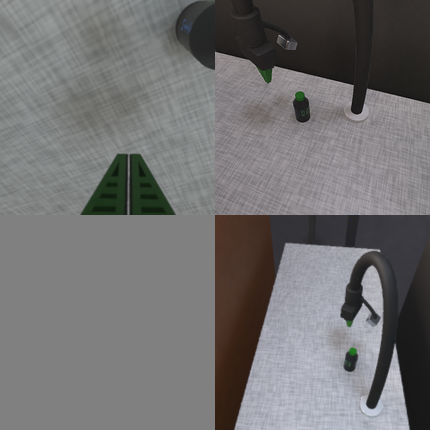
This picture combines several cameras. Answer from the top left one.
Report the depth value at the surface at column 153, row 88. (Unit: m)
I'd say 0.256 m.
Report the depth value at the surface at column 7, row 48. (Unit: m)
I'd say 0.259 m.
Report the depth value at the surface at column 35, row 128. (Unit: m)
I'd say 0.318 m.
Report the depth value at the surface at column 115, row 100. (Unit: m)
I'd say 0.273 m.
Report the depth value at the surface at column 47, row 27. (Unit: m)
I'd say 0.238 m.
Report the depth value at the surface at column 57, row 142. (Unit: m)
I'd say 0.327 m.
